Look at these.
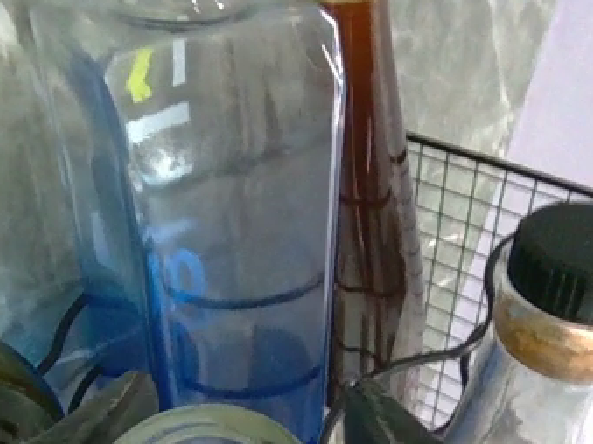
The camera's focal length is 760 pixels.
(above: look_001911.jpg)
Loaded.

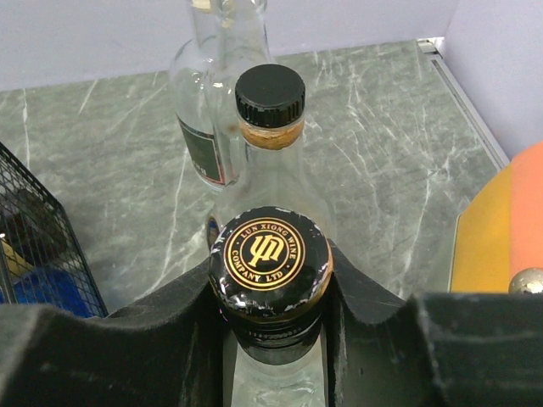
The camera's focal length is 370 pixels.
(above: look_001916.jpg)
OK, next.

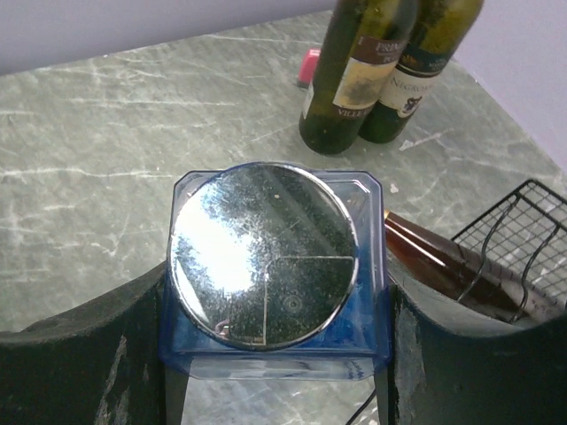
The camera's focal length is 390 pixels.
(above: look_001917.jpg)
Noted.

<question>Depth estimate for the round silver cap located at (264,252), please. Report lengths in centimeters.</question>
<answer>around 9.4 centimetres</answer>
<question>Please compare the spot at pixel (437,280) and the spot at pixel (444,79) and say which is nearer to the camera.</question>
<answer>the spot at pixel (437,280)</answer>
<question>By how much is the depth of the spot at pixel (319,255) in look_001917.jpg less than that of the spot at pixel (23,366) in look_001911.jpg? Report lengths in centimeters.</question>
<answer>7.7 centimetres</answer>
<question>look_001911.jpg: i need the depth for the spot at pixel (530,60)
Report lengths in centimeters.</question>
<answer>around 54.8 centimetres</answer>
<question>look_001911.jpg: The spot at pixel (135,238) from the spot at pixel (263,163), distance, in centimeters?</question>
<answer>around 3.6 centimetres</answer>
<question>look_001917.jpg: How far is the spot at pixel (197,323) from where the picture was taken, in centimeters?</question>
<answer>around 8.8 centimetres</answer>
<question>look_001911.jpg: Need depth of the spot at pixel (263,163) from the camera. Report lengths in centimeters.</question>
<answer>around 18.8 centimetres</answer>
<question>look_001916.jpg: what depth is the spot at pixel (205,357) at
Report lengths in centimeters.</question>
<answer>around 8.7 centimetres</answer>
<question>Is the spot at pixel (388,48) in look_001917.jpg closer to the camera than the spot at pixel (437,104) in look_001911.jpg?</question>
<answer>yes</answer>
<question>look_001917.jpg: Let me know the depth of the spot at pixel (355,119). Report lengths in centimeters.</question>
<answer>around 41.5 centimetres</answer>
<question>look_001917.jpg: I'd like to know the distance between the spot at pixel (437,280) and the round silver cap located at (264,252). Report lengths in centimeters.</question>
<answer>around 31.2 centimetres</answer>
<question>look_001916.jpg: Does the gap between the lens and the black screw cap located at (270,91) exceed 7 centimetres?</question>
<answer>yes</answer>
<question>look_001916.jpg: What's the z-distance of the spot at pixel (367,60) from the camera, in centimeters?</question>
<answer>around 53.5 centimetres</answer>
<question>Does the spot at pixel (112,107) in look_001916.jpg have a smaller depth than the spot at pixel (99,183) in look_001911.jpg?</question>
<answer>no</answer>
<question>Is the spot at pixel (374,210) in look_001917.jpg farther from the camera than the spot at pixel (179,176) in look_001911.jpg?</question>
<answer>no</answer>
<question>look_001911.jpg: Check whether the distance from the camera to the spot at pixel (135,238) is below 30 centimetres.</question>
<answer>yes</answer>
